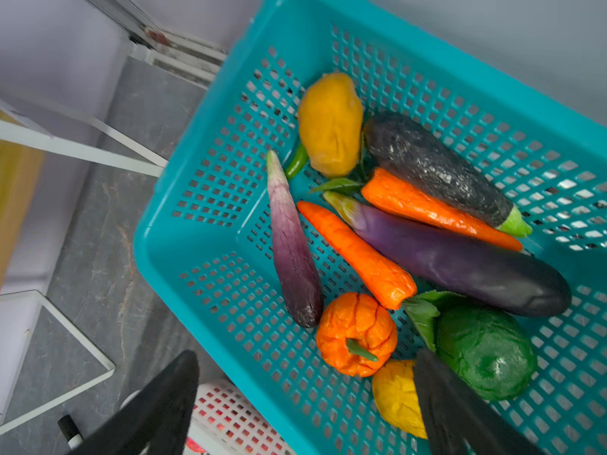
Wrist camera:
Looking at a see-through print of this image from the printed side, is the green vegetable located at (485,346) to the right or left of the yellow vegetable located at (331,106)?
right

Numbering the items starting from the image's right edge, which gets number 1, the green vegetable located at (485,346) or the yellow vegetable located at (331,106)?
the green vegetable

